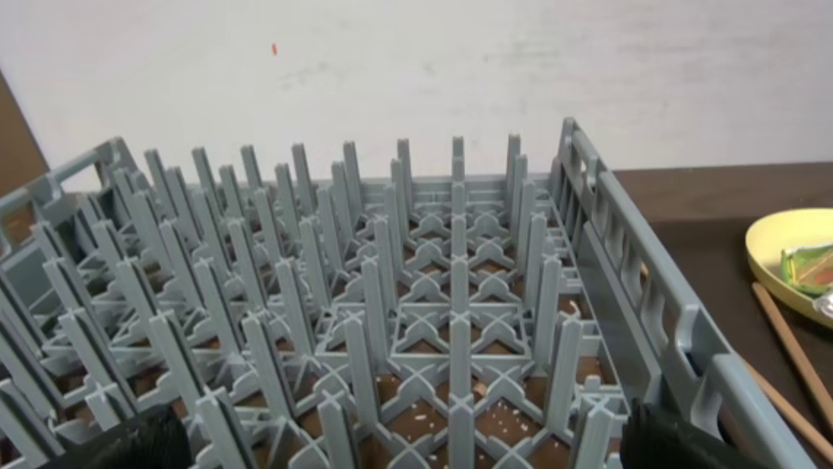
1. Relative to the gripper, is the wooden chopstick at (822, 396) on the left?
No.
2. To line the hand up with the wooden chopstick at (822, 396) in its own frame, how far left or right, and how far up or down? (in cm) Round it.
25 cm right / 12 cm down.
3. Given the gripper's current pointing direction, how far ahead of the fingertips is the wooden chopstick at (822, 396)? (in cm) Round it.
15 cm.
